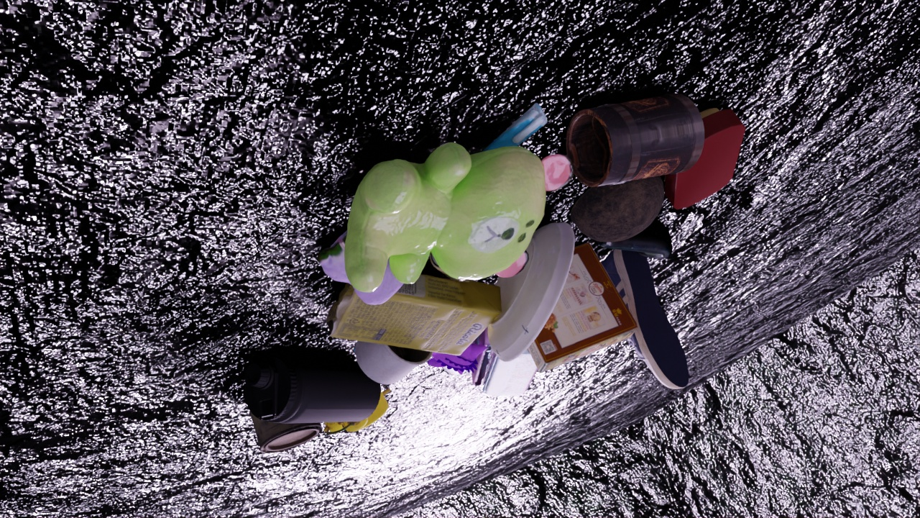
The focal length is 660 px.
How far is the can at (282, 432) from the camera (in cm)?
93.9
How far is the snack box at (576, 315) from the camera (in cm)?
90.6
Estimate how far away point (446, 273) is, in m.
0.755
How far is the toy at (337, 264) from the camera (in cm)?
66.8
